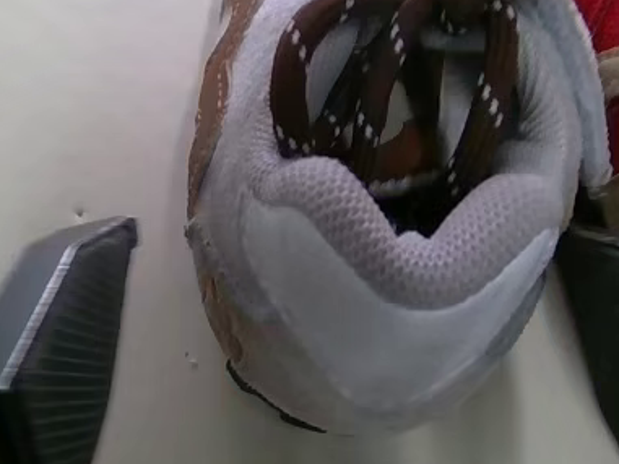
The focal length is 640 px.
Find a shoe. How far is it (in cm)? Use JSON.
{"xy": [400, 112], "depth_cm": 8.5}
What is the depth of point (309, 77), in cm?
8.3
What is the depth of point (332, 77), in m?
0.08
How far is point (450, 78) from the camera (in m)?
0.08
